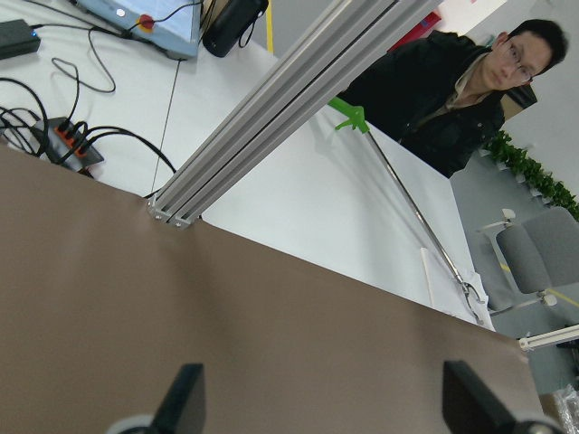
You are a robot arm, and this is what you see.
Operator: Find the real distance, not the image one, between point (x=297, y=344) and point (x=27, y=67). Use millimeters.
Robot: 556
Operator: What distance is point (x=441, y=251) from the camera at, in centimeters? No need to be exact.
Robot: 113
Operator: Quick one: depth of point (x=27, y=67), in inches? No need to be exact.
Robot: 23
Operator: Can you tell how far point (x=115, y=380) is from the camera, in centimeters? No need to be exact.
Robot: 46
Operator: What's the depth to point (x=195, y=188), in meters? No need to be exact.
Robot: 0.51
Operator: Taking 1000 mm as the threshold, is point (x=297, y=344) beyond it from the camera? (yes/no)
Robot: no
